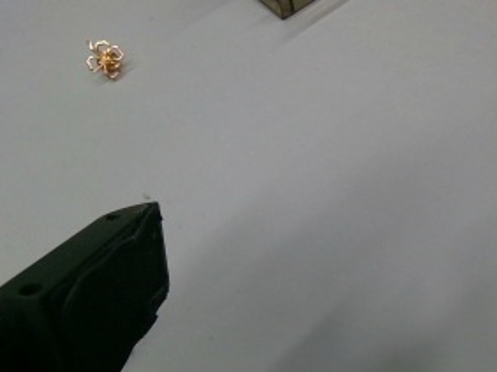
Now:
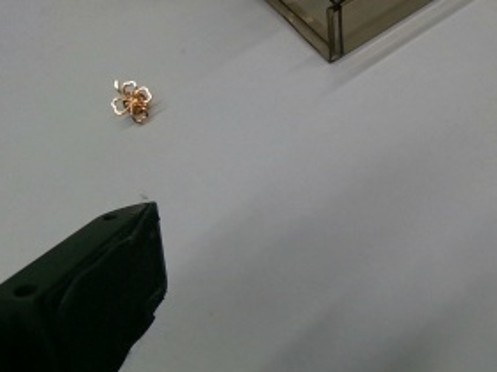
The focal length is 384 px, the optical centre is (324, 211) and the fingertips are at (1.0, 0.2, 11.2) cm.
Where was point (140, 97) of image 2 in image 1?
[112, 56]
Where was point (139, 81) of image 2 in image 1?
[111, 41]
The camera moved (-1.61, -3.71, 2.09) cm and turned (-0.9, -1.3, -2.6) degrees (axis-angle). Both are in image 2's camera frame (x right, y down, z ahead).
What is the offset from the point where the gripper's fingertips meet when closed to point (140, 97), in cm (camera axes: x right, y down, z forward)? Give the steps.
In image 1: (112, 56)
Lens distortion: small
Corrected for the turn = (112, 56) rotated by (0.9, 1.3, 2.6) degrees = (129, 42)
Disparity in y = 42 - 97 = -55 px
Pixels from centre = 42 - 211 = -169 px
Depth = (focal length * move down - pixels from centre * move ahead) / disparity = (384 * (-3.71) - (-169) * 2.09) / (-55) = (-1424.64 - (-353.21)) / (-55) = -1071.43 / (-55) = 19.5 cm
Right of the camera = (x - centre x) * depth / focal length = (140 - 324) * 19.5 / 384 = -9.3 cm
Down from the camera = (y - centre y) * depth / focal length = (97 - 211) * 19.5 / 384 = -5.8 cm
Offset = (right, down, depth) - fingertips = (-9.3, -5.8, 19.5) - (1.0, 0.2, 11.2) = (-10.3, -6.0, 8.3) cm
Is that point where the fingertips would close? no
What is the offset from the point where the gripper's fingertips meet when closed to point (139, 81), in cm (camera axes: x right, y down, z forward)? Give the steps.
In image 1: (111, 41)
Lens distortion: small
Corrected for the turn = (111, 41) rotated by (0.9, 1.3, 2.6) degrees = (129, 27)
Disparity in y = 27 - 81 = -54 px
Pixels from centre = 27 - 211 = -184 px
Depth = (focal length * move down - pixels from centre * move ahead) / disparity = (384 * (-3.71) - (-184) * 2.09) / (-54) = (-1424.64 - (-384.56)) / (-54) = -1040.08 / (-54) = 19.3 cm
Right of the camera = (x - centre x) * depth / focal length = (139 - 324) * 19.3 / 384 = -9.3 cm
Down from the camera = (y - centre y) * depth / focal length = (81 - 211) * 19.3 / 384 = -6.5 cm
Offset = (right, down, depth) - fingertips = (-9.3, -6.5, 19.3) - (1.0, 0.2, 11.2) = (-10.3, -6.7, 8.1) cm
Is that point where the fingertips would close? no
